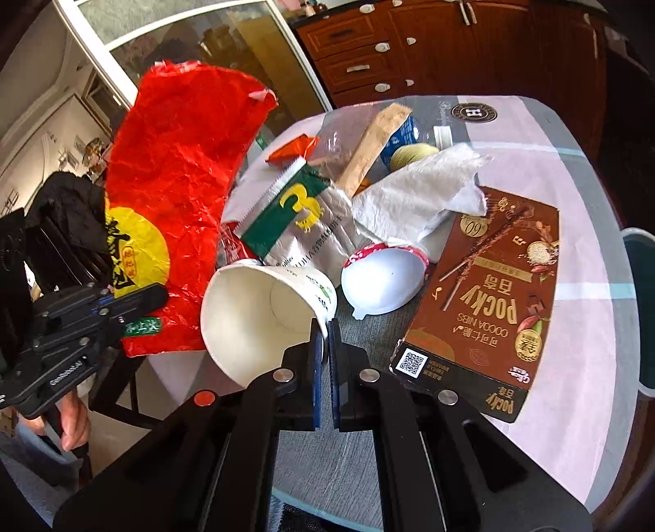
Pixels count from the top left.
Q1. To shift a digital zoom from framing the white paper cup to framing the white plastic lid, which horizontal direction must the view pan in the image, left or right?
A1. right

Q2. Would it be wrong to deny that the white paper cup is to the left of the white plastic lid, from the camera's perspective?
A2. yes

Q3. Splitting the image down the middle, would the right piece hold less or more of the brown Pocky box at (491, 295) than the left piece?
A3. more

